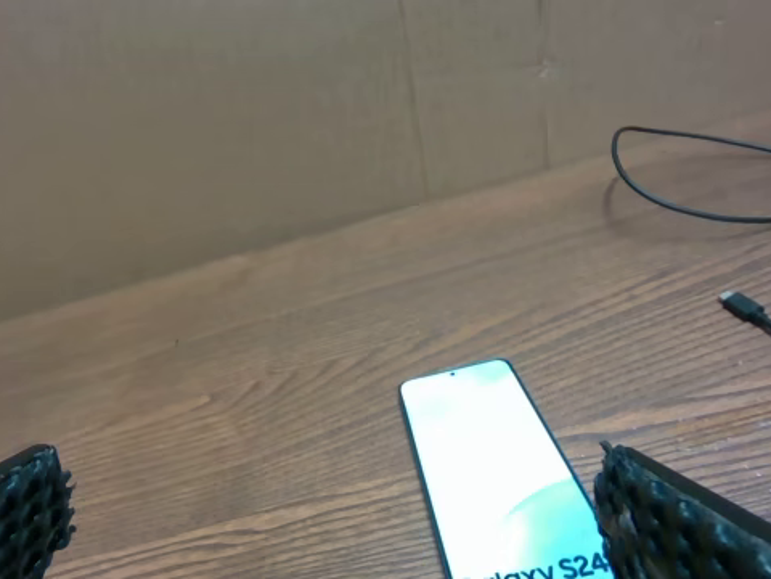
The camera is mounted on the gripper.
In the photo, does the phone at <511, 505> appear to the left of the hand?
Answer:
No
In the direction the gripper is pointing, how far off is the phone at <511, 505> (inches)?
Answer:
4.4 inches
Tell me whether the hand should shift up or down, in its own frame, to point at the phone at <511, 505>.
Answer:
Down
